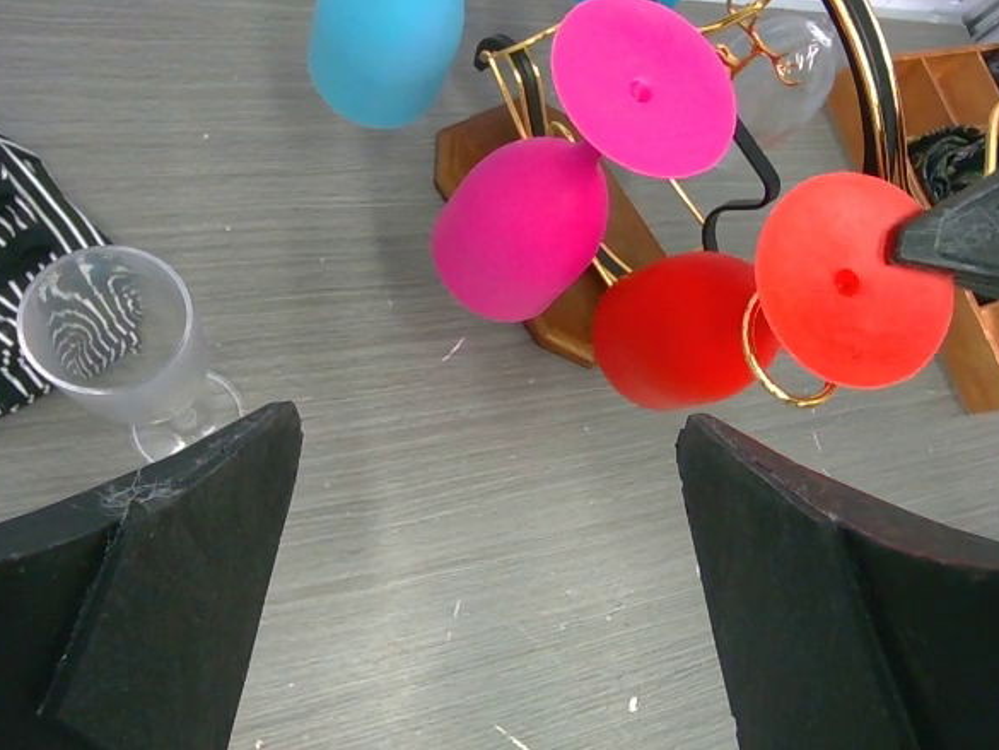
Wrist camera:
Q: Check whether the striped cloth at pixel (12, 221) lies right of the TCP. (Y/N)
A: N
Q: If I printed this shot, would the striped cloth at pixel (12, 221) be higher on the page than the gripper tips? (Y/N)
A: Y
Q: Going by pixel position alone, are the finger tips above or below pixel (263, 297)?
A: below
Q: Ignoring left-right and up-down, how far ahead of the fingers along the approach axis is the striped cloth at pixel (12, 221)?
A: 9.0 inches
